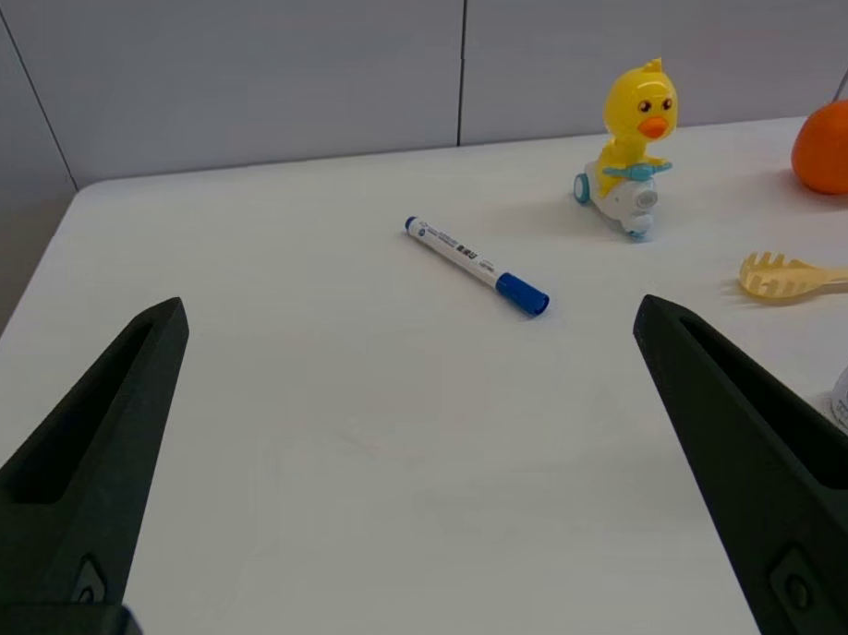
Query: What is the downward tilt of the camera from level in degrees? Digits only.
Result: 41
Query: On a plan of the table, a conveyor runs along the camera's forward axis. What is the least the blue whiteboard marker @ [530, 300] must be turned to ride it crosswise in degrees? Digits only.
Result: 49
